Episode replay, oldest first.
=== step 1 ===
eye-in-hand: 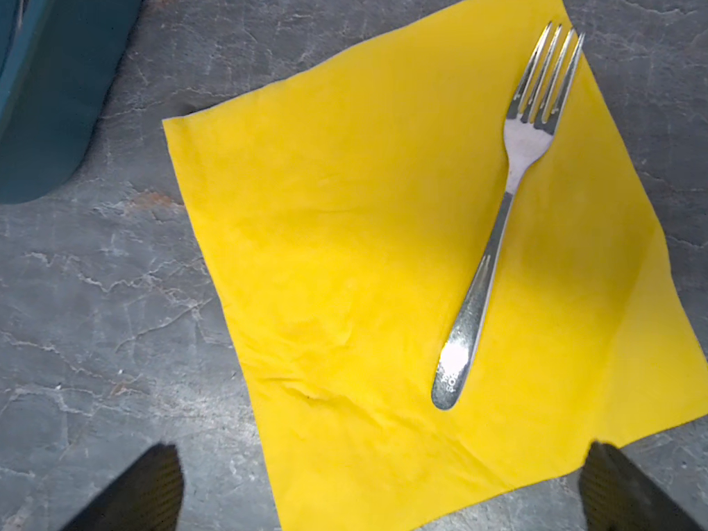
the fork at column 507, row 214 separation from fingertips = 0.137 m
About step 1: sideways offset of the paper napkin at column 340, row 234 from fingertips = left by 0.015 m
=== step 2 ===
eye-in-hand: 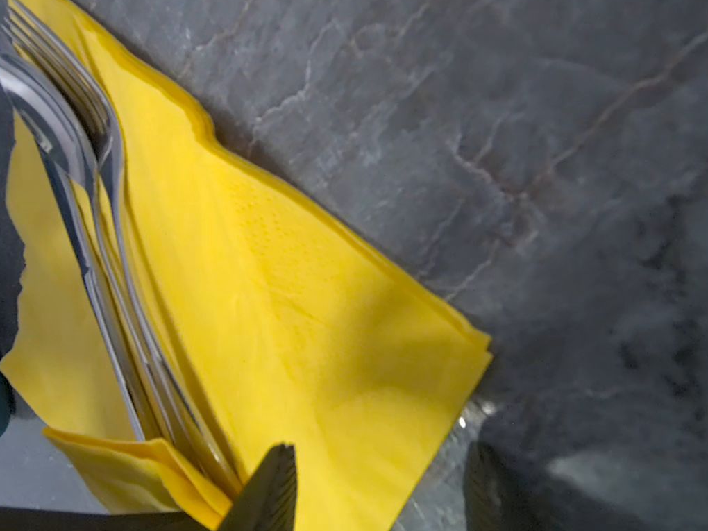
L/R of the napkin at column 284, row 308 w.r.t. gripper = left
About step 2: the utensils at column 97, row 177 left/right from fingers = left by 0.090 m
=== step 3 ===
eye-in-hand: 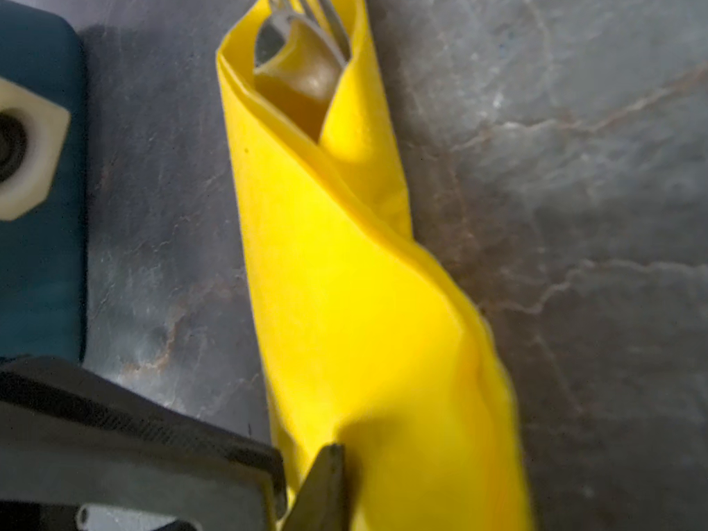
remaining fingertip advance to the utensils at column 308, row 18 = 0.062 m
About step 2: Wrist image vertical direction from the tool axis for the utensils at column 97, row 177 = up
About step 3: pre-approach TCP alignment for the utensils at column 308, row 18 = left by 0.016 m and up by 0.073 m
